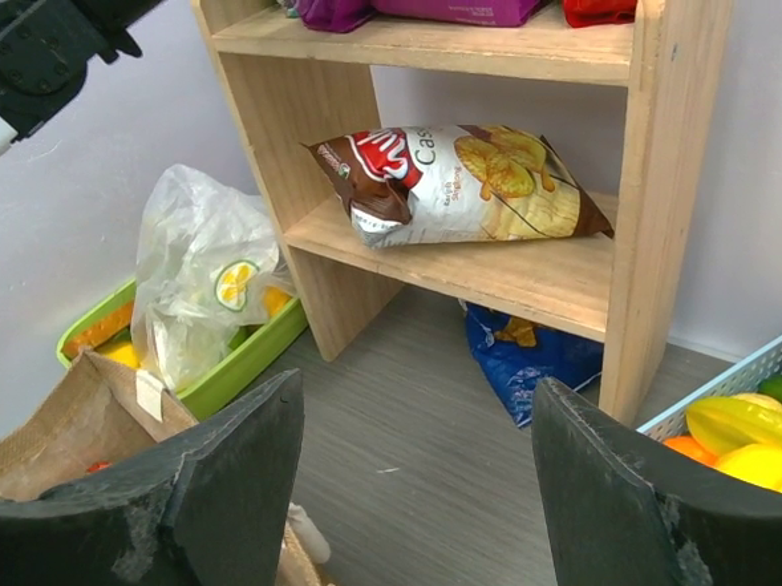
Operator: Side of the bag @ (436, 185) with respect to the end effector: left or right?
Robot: right
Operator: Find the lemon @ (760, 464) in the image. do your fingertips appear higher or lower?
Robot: higher
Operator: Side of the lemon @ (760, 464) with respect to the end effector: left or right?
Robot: right
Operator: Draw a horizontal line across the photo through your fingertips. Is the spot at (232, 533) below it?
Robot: yes
